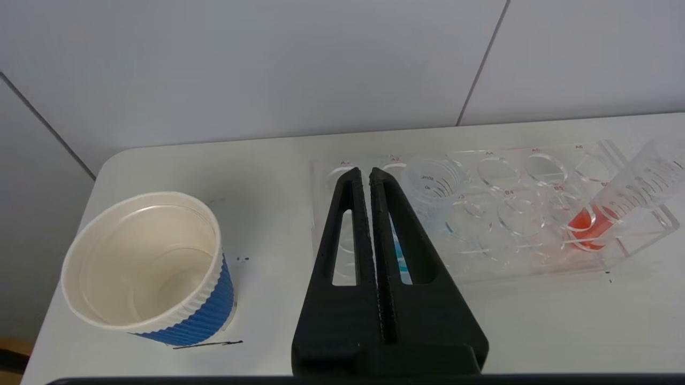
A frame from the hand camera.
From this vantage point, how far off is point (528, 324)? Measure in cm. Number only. 26.4
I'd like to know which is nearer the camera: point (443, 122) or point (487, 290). point (487, 290)
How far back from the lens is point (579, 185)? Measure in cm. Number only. 25.2
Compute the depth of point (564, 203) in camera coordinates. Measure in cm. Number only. 25.7
